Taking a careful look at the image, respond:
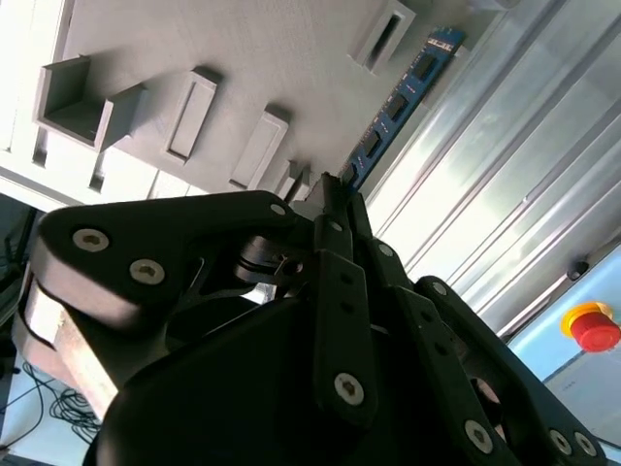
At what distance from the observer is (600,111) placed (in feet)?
0.796

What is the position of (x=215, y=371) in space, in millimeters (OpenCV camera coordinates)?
(-16, 24, 65)

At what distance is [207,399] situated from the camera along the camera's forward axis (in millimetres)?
61

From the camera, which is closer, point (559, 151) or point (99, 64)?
point (99, 64)

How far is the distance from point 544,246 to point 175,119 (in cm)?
28.2

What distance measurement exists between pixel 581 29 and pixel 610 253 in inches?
6.00

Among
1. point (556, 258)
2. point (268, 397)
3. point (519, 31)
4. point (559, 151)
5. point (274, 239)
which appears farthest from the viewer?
point (556, 258)

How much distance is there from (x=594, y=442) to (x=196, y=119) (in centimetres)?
23.0

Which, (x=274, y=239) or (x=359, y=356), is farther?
(x=274, y=239)

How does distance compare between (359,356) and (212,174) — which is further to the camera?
(212,174)

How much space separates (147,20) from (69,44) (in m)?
0.051

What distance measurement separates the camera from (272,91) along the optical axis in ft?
0.767

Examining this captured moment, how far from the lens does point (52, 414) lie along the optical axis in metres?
1.576

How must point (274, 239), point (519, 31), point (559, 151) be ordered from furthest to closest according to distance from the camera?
point (559, 151), point (519, 31), point (274, 239)

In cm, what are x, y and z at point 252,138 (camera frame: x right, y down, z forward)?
(-3.5, -5.7, 24.0)

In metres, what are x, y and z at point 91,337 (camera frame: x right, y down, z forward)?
(-0.039, 0.019, 0.069)

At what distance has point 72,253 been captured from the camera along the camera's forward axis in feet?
0.229

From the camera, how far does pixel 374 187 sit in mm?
268

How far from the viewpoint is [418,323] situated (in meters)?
0.092

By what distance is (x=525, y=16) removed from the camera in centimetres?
21.6

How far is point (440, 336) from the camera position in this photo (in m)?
0.092

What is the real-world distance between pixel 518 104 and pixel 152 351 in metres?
0.255

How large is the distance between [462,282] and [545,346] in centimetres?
8.3
